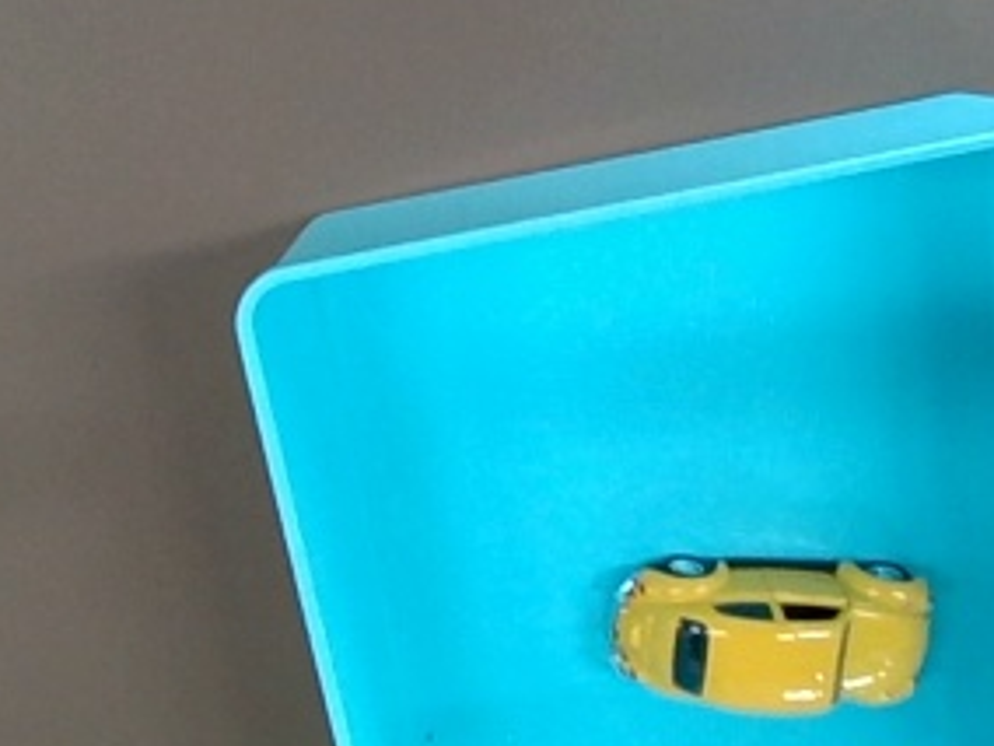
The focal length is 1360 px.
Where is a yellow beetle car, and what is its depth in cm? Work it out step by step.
Pixel: (792, 639)
Edge pixels: (614, 630), (925, 641)
Size in the image = √((925 - 614)² + (641 - 630)²) = 311 px
Physical size ≈ 10.3 cm
Distance = focal length · physical size / size in the image = 1360 · 10.3 / 311 = 45.0 cm
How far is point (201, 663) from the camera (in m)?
0.484
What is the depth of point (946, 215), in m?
0.434
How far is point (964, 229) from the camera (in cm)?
43.5
